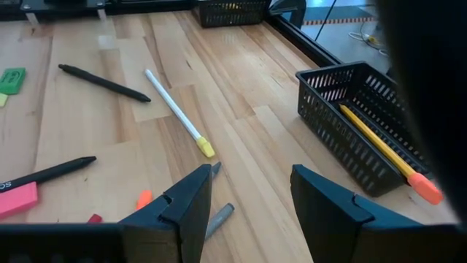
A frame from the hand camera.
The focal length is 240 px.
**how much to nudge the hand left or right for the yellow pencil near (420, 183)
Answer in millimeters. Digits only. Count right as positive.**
+120

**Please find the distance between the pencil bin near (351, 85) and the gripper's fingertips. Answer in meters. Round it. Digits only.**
0.26

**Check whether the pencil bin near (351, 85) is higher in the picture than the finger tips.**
yes

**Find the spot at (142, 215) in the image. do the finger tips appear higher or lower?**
higher

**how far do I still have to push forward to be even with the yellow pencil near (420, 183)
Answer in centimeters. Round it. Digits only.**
5

